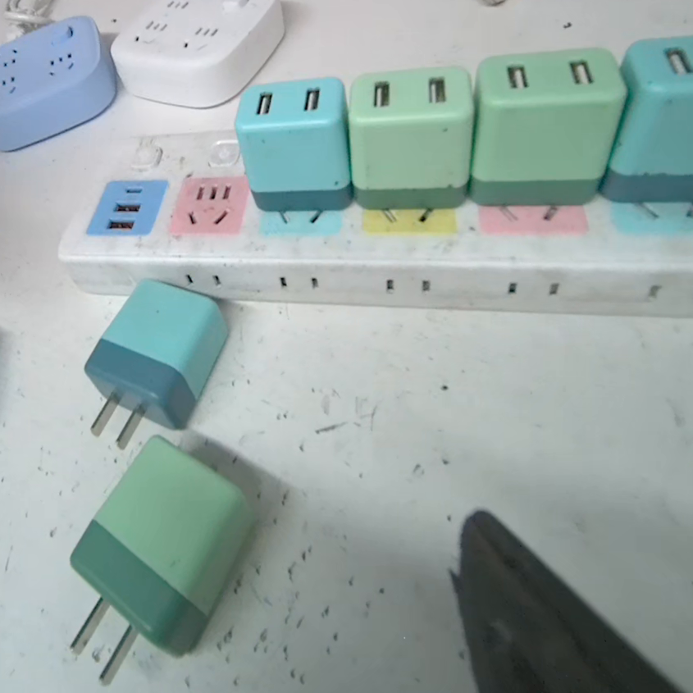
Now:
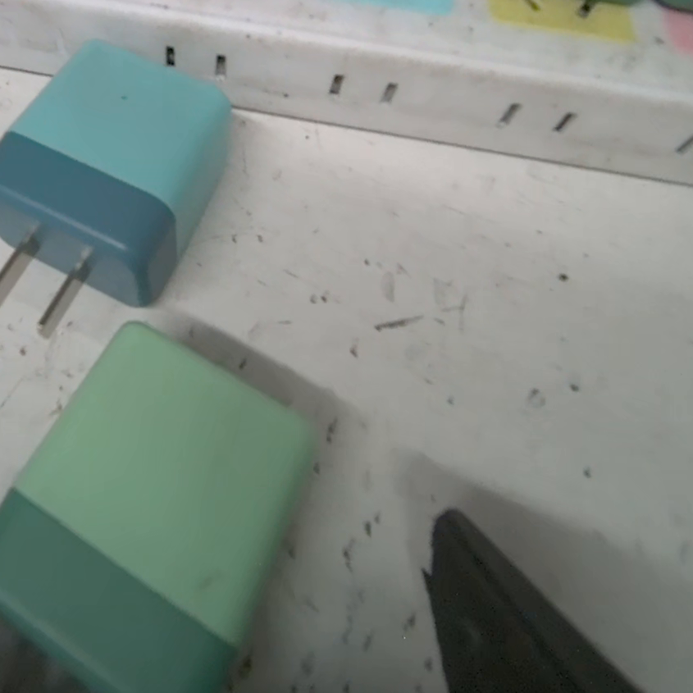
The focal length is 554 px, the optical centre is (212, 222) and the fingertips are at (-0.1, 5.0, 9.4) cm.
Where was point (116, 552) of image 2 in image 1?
[135, 549]
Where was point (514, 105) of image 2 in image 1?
[389, 280]
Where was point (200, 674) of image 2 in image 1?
[167, 607]
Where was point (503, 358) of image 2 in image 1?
[398, 446]
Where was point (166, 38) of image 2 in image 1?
[184, 271]
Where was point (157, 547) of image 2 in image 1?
[153, 547]
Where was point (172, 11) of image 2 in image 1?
[183, 258]
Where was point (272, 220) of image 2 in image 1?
[256, 369]
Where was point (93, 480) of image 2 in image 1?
[127, 516]
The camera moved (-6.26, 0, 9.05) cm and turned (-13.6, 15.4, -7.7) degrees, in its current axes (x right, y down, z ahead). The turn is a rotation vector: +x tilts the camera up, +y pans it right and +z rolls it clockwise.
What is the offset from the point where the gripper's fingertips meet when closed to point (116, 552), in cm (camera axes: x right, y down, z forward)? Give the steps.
In image 1: (135, 549)
Lens distortion: small, but non-square pixels can throw off triangulation
Estimated depth ≈ 8.1 cm
Right of the camera ≈ -1.4 cm
Down from the camera ≈ 4.6 cm
Offset = (right, down, depth) - fingertips = (-1.4, 4.6, 8.1) - (-0.1, 5.0, 9.4) = (-1.3, -0.4, -1.3) cm
Between the fingers? maybe
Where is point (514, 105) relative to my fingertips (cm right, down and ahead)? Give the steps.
In image 1: (389, 280)
Lens distortion: small
With the camera's turn undone = (389, 280) rotated by (13.6, -15.4, 7.7) degrees = (234, 160)
Parallax in x = 234 - 514 = -280 px
Pixels from centre = 234 - 212 = 22 px
Depth = (focal length · move right - pixels from centre · move ahead) / parallax = (554 · (-6.26) - 22 · 9.05) / (-280) = (-3468.04 - 199.1) / (-280) = -3667.14 / (-280) = 13.1 cm
Right of the camera ≈ 7.2 cm
Down from the camera ≈ -2.6 cm
Offset = (right, down, depth) - fingertips = (7.2, -2.6, 13.1) - (-0.1, 5.0, 9.4) = (7.3, -7.6, 3.7) cm
Between the fingers? no
